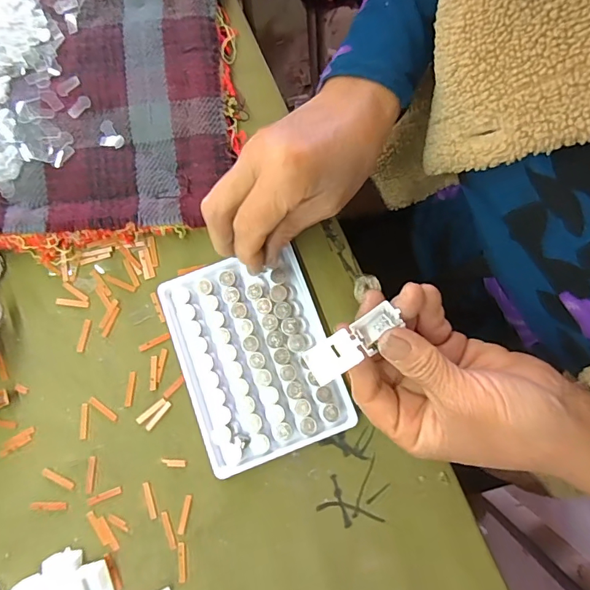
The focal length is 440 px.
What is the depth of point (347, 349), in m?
0.226
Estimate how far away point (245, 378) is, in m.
0.278
